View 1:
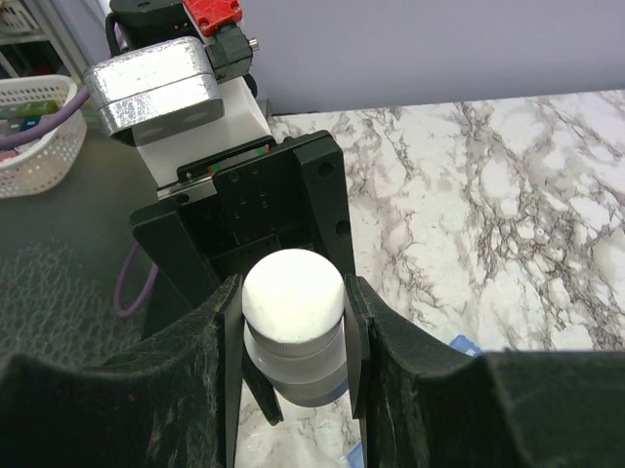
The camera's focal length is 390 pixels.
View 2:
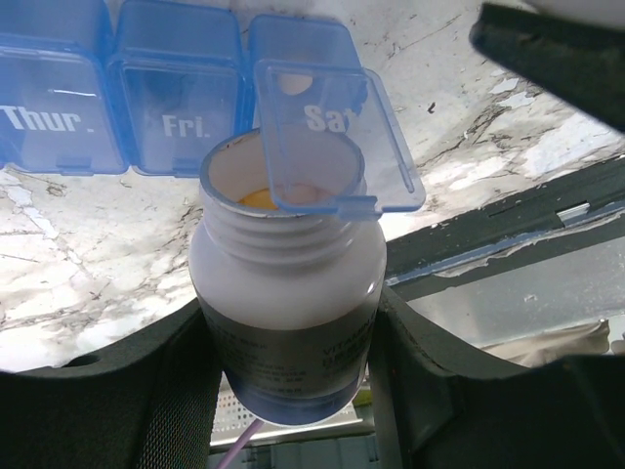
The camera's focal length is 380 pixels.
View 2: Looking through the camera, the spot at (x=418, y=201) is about 0.068 m away.
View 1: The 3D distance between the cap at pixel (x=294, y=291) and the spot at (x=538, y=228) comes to 0.468 m.
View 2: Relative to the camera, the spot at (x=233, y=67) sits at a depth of 0.081 m.
